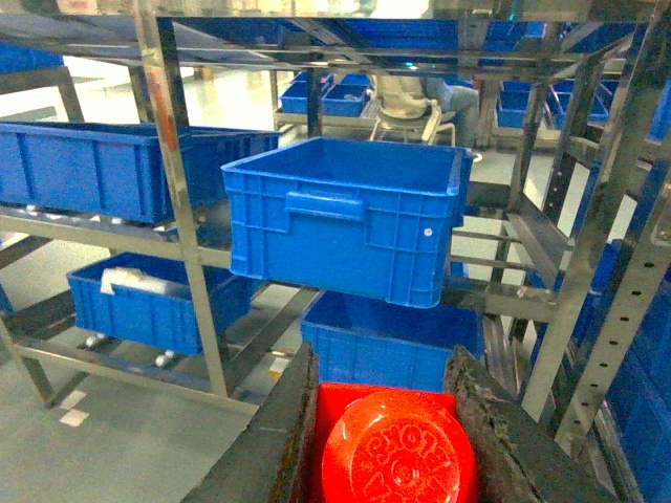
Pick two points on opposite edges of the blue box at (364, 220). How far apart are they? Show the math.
True span ~ 31.3 cm
Endpoints: (230, 210), (451, 228)
Span in the image = sqrt((451 - 230)**2 + (228 - 210)**2) = 222 px
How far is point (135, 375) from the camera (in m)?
1.064
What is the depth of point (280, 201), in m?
0.574
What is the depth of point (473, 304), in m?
0.682
